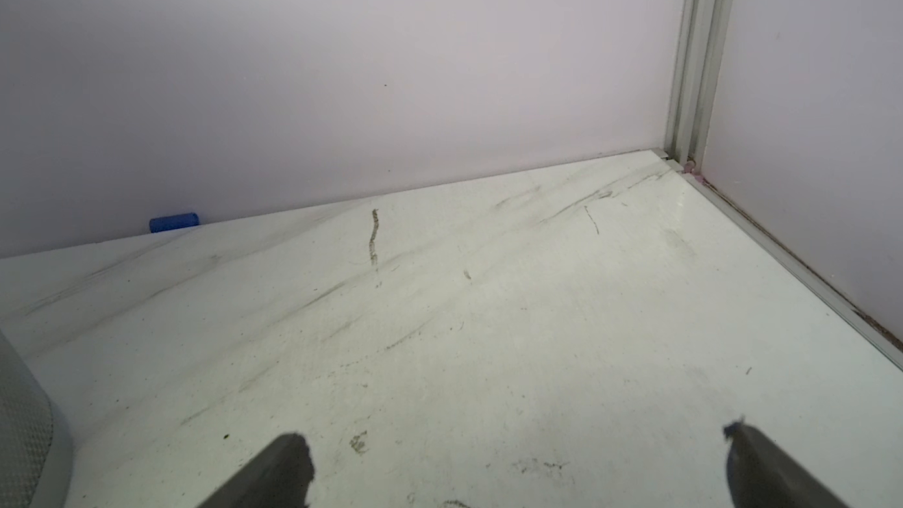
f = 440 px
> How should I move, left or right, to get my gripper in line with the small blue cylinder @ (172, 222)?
Left, no doubt.
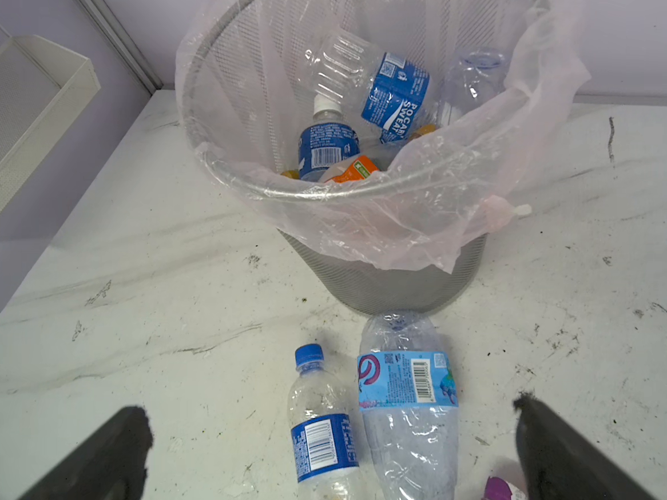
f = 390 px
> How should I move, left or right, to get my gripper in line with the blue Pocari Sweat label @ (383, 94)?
Right, no doubt.
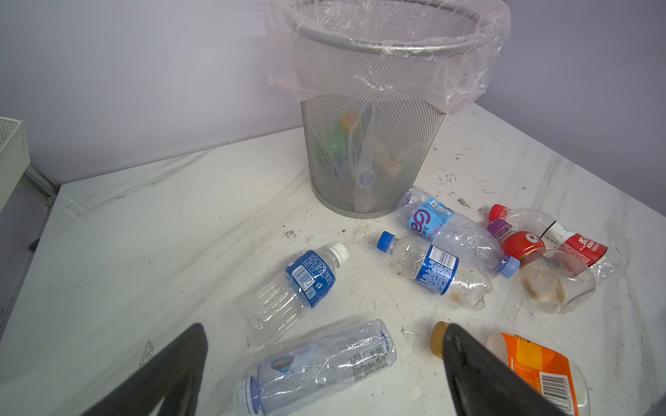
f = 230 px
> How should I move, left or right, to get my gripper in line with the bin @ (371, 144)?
Right, no doubt.
